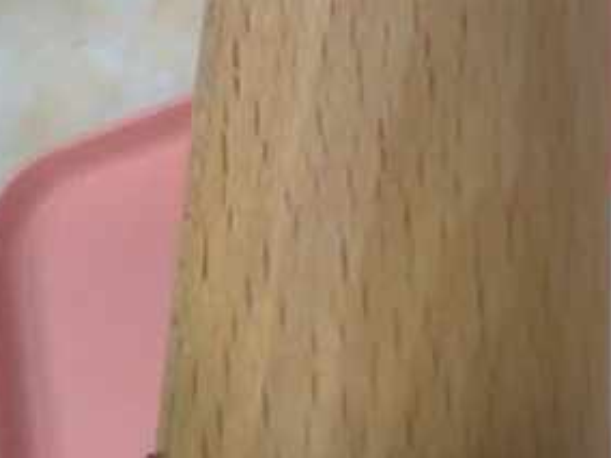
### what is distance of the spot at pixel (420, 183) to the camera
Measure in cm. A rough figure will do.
6 cm

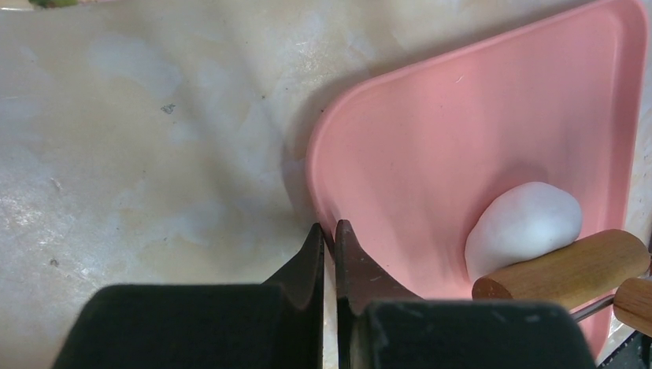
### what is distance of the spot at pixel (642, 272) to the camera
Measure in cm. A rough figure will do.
18 cm

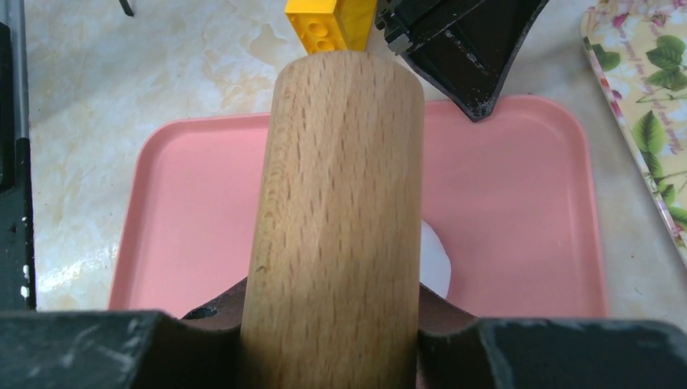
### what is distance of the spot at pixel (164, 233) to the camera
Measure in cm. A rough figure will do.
26 cm

